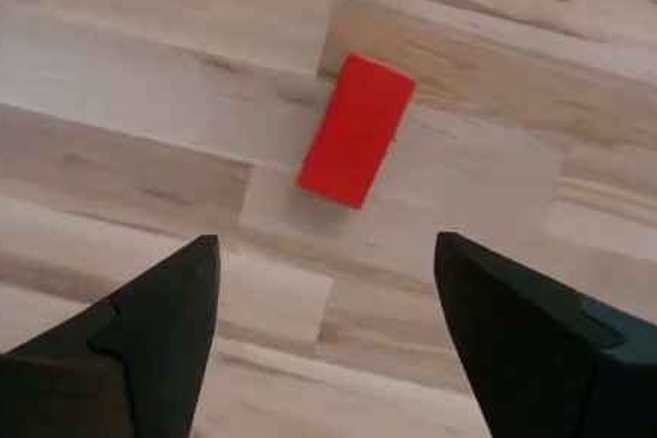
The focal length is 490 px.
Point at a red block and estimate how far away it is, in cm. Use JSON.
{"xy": [356, 129], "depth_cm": 20.5}
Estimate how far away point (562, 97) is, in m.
0.218
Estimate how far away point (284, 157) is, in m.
0.225
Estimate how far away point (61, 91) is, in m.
0.222
